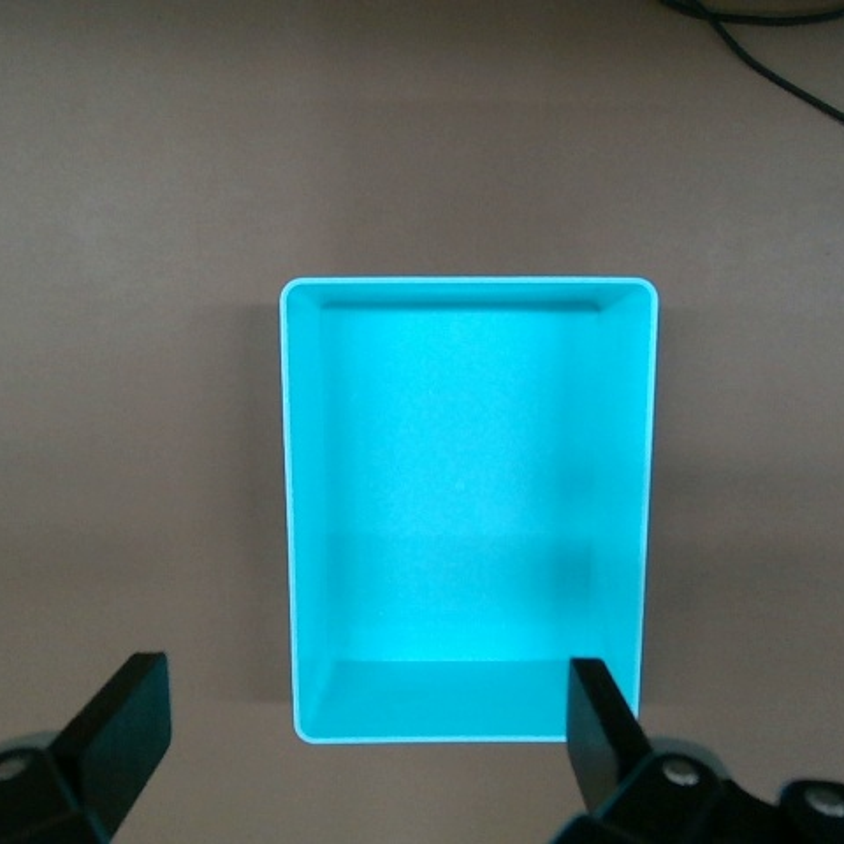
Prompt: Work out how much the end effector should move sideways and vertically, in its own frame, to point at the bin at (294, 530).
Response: It's 7.1cm to the left and 4.6cm down in the gripper's frame.

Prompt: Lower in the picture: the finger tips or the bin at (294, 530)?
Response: The finger tips are lower in the picture.

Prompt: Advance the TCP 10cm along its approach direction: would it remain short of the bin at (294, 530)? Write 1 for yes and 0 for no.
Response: 1

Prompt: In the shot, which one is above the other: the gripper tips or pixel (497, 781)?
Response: The gripper tips appear above pixel (497, 781) in the shot.

